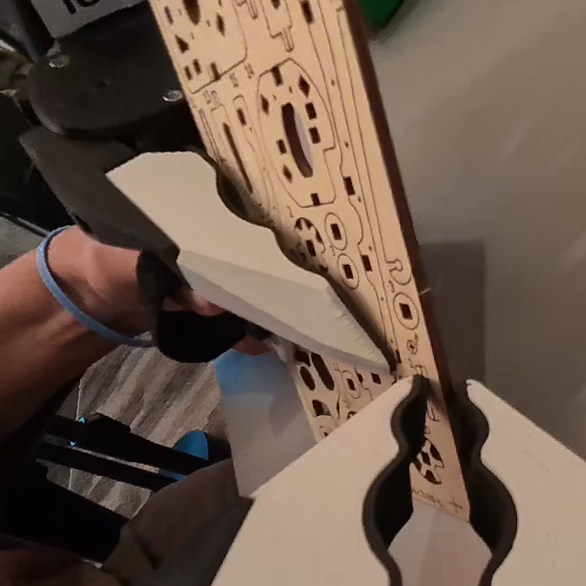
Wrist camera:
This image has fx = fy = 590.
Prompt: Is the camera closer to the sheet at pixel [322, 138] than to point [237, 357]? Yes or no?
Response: yes

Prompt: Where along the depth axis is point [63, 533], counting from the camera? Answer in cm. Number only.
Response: 47.8

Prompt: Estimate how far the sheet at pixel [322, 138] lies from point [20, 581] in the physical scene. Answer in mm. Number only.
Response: 304

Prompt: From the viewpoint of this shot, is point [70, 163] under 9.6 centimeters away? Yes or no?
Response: no

